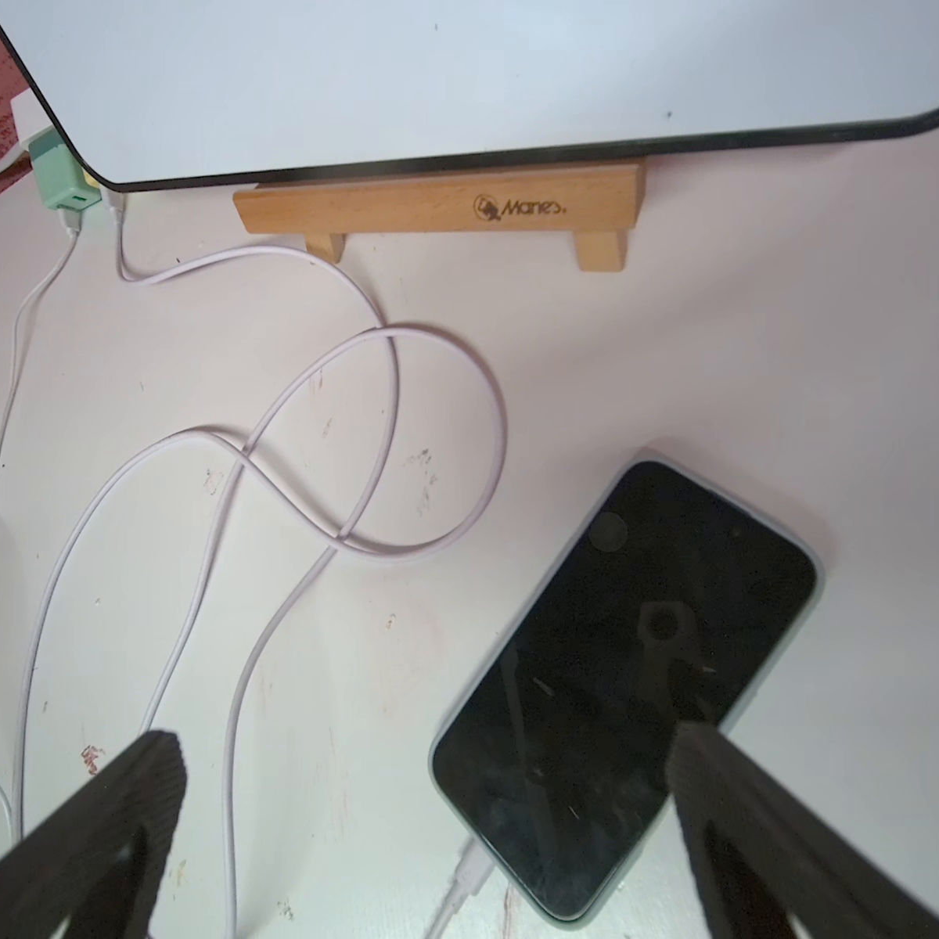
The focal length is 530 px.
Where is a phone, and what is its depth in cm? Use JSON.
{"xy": [676, 591], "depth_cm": 19.0}
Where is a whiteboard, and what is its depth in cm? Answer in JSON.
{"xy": [191, 92], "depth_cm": 25.6}
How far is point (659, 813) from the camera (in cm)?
17.7
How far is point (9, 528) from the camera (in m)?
0.366
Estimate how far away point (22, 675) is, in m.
0.324
